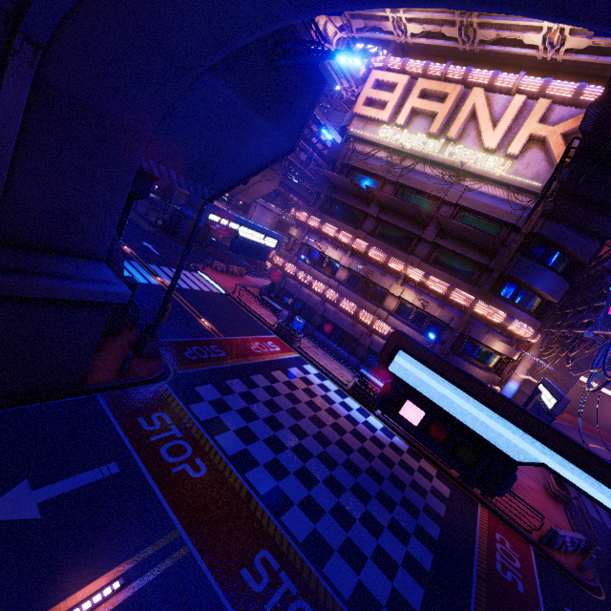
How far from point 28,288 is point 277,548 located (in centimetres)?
973

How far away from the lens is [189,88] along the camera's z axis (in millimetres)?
8773

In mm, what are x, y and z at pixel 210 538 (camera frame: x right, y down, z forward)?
(-2565, 6304, 8250)

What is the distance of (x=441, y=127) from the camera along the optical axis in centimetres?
2133

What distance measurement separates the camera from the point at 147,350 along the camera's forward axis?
13.5 m

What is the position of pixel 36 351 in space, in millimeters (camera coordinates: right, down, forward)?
(-7725, 1331, 8781)

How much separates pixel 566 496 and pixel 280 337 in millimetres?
22687

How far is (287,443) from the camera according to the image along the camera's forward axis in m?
13.3

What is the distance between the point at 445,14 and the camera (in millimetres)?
19219

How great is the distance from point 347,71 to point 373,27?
119 feet

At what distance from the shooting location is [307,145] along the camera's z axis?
3550 centimetres

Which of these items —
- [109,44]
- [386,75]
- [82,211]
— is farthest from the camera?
[386,75]

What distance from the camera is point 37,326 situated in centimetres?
845

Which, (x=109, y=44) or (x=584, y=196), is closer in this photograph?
(x=109, y=44)

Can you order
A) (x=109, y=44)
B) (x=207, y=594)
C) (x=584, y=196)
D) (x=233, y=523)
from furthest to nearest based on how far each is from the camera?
(x=584, y=196), (x=233, y=523), (x=207, y=594), (x=109, y=44)

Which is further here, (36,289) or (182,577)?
(36,289)

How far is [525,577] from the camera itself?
12938 millimetres

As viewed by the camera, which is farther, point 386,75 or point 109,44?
point 386,75

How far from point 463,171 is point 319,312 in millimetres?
15068

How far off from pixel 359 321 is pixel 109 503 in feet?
66.4

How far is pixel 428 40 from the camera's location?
71.6 ft

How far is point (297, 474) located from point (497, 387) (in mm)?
17618

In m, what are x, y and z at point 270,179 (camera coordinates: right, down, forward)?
(-4.35, -15.65, 38.09)
